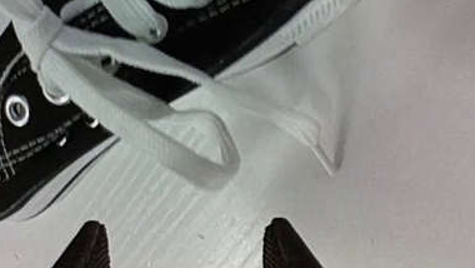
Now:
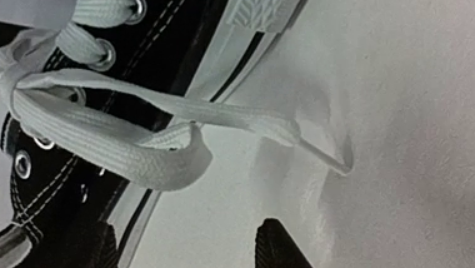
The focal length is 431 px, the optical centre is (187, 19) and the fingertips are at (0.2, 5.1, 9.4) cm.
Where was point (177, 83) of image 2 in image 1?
[213, 69]
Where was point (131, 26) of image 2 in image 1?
[194, 9]
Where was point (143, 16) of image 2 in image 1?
[207, 3]
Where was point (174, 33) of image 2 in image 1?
[224, 23]
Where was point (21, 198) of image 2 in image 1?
[6, 143]
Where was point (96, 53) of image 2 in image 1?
[152, 27]
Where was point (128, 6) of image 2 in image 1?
out of view
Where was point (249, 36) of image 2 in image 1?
[286, 45]
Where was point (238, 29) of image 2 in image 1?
[286, 40]
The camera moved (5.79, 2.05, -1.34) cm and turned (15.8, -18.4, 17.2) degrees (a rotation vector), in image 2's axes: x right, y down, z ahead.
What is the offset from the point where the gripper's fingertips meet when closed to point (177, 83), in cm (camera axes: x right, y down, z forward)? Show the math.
Match in image 1: (213, 69)
Lens distortion: small
With the camera's turn undone = (213, 69) rotated by (-15.8, 18.4, -17.2) degrees = (403, 171)
Parallax in x = 403 - 177 = 226 px
Pixels from centre = 403 - 187 = 216 px
Depth = (focal length * move right - pixels from centre * move ahead) / parallax = (431 * 5.79 - 216 * (-1.34)) / 226 = (2495.49 - (-289.44)) / 226 = 2784.93 / 226 = 12.3 cm
Right of the camera = (x - centre x) * depth / focal length = (177 - 187) * 12.3 / 431 = -0.3 cm
Down from the camera = (y - centre y) * depth / focal length = (83 - 19) * 12.3 / 431 = 1.8 cm
From the fingertips = (right, down, depth) - fingertips = (-0.3, 1.8, 12.3) - (0.2, 5.1, 9.4) = (-0.5, -3.3, 2.9) cm
Between the fingers? no
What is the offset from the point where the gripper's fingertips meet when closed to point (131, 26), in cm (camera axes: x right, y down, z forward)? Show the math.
Match in image 1: (194, 9)
Lens distortion: small
With the camera's turn undone = (194, 9) rotated by (-15.8, 18.4, -17.2) degrees = (355, 108)
Parallax in x = 355 - 131 = 224 px
Pixels from centre = 355 - 187 = 168 px
Depth = (focal length * move right - pixels from centre * move ahead) / parallax = (431 * 5.79 - 168 * (-1.34)) / 224 = (2495.49 - (-225.12)) / 224 = 2720.61 / 224 = 12.1 cm
Right of the camera = (x - centre x) * depth / focal length = (131 - 187) * 12.1 / 431 = -1.6 cm
Down from the camera = (y - centre y) * depth / focal length = (26 - 19) * 12.1 / 431 = 0.2 cm
From the fingertips = (right, down, depth) - fingertips = (-1.6, 0.2, 12.1) - (0.2, 5.1, 9.4) = (-1.8, -4.9, 2.7) cm
Between the fingers? no
